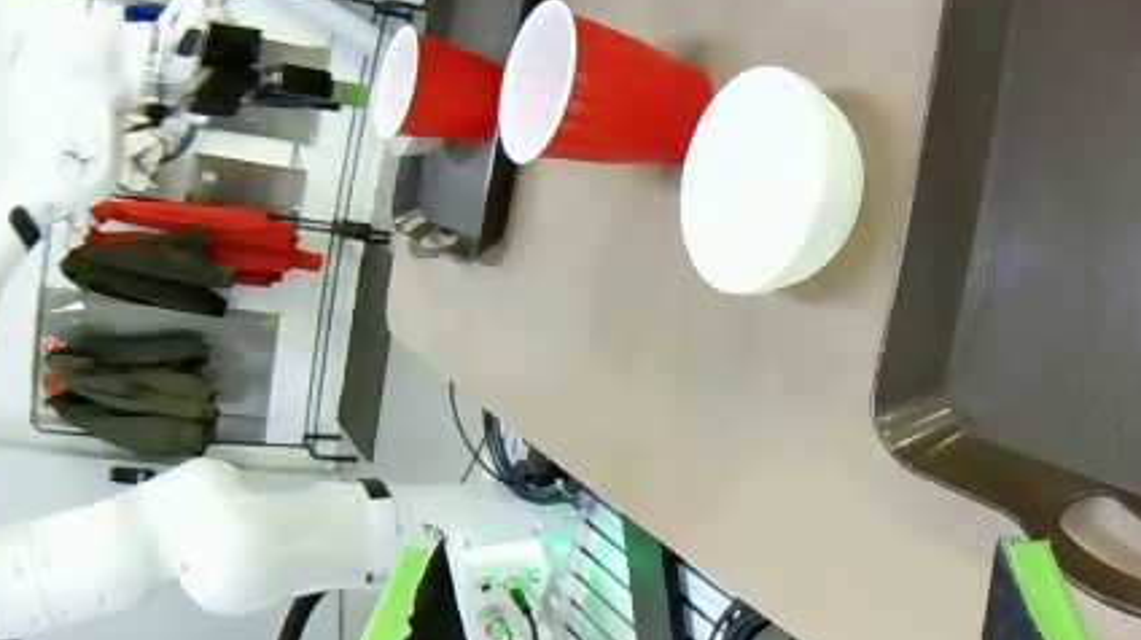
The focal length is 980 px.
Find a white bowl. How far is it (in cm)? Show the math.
Position in the image: (770, 192)
Edge pixels: (772, 68), (772, 289)
Size in the image = 289 − 68 = 221 px
Real size ≈ 10.7 cm
Depth = focal length × real size ÷ size in the image = 980 × 10.7 ÷ 221 = 47.4 cm
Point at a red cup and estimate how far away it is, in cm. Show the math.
Position in the image: (593, 92)
Edge pixels: (569, 160), (630, 35)
Size in the image = √((630 − 569)² + (160 − 35)²) = 139 px
Real size ≈ 8.1 cm
Depth = focal length × real size ÷ size in the image = 980 × 8.1 ÷ 139 = 57.1 cm
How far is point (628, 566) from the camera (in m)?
0.850
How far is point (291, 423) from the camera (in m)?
4.227
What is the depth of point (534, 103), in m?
0.557
